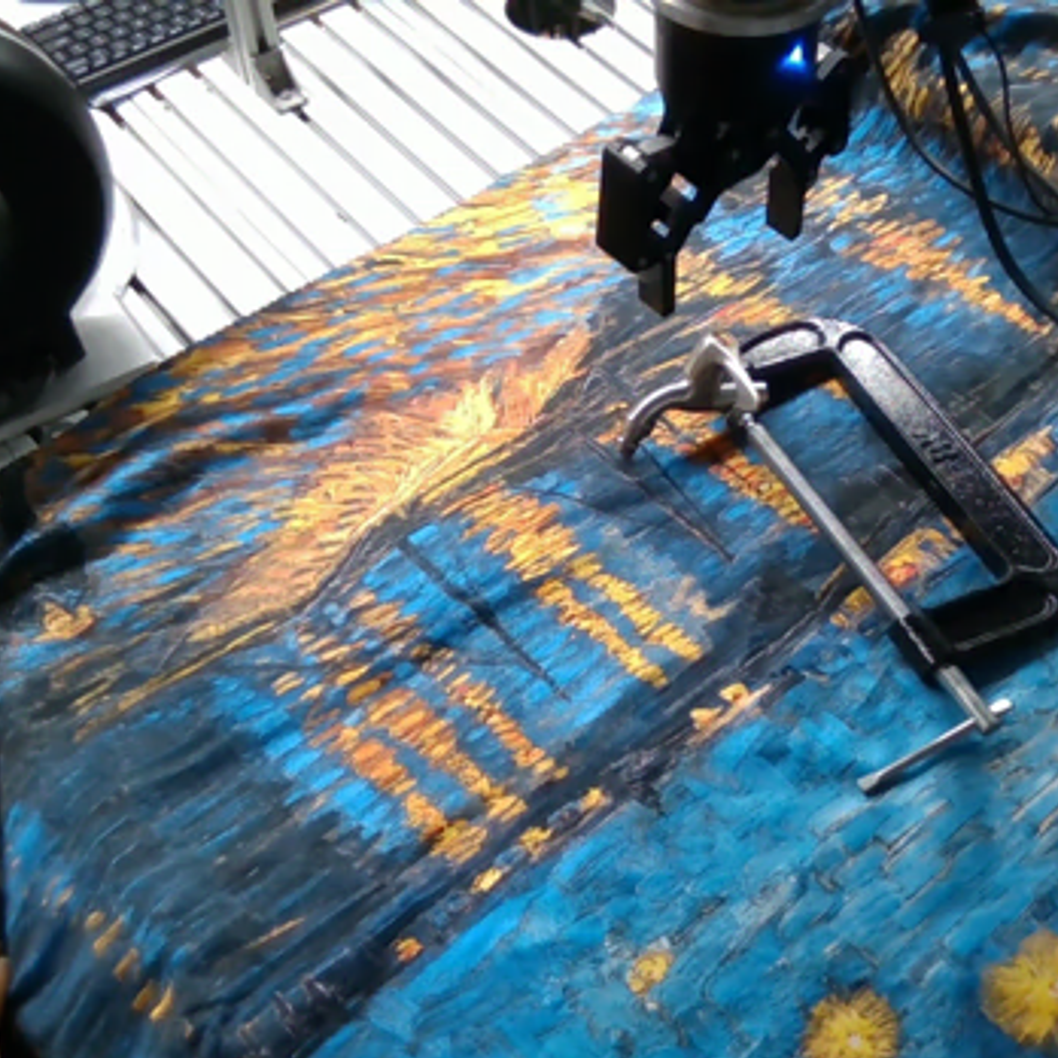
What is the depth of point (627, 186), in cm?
65.1
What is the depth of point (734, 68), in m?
0.618
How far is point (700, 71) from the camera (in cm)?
62.4
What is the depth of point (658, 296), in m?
0.717
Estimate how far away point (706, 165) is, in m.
0.670
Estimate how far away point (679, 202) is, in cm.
67.9
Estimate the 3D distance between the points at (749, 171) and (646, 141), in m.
0.070
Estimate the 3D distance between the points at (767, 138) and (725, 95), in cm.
5.4
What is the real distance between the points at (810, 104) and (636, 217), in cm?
12.9
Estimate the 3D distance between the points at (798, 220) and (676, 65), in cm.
14.3
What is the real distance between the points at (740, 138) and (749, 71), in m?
0.058
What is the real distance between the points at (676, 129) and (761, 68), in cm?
5.5
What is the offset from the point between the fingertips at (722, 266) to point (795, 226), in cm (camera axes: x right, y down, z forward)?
3.9, -2.2, 0.5
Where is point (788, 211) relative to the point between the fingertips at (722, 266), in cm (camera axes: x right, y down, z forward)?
3.6, -3.0, 0.2
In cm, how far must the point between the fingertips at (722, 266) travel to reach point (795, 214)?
4.8
